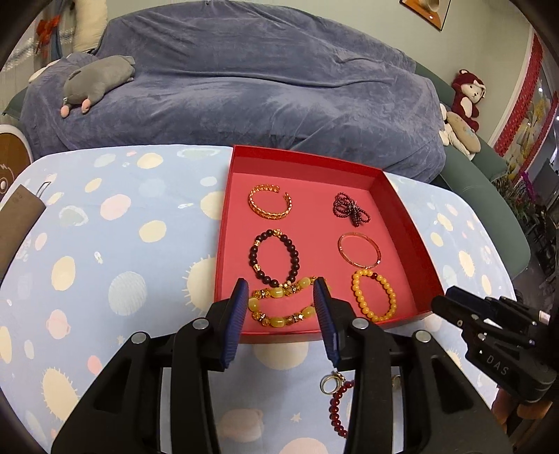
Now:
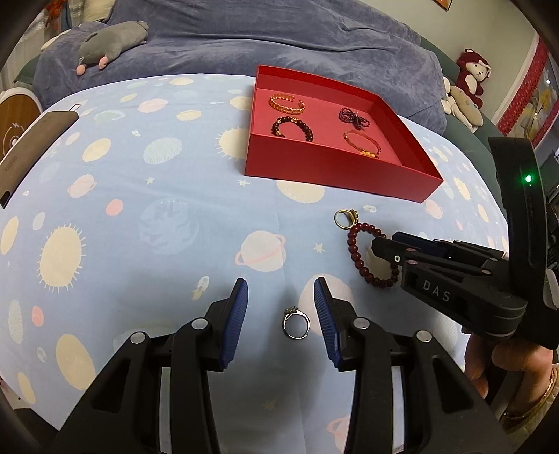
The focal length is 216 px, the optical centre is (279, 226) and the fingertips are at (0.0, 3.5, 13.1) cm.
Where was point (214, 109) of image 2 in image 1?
[182, 219]
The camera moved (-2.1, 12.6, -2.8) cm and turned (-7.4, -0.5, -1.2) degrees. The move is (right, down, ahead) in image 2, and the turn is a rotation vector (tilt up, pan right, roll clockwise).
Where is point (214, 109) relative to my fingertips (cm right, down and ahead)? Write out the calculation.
Same point in image 1: (182, 219)
Lens distortion: too large to triangulate
Depth ~ 26.3 cm
Right of the camera ~ -9.2 cm
Down from the camera ~ -16.6 cm
From the fingertips = (right, down, depth) - fingertips = (-9.2, -16.6, 26.3) - (0.0, 3.5, 13.1) = (-9.2, -20.1, 13.2) cm
Between the fingers? no
